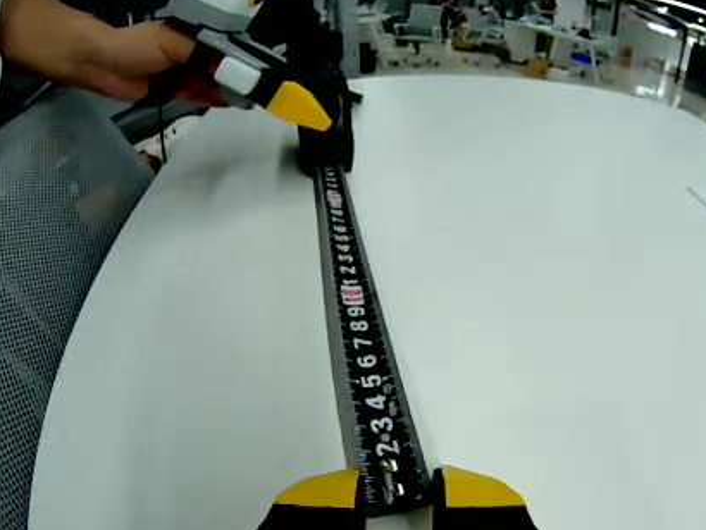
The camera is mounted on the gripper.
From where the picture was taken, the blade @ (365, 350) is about 16 centimetres away.
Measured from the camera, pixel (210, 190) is 32 centimetres away.
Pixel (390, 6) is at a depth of 444 centimetres.
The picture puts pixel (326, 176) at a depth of 29 centimetres.
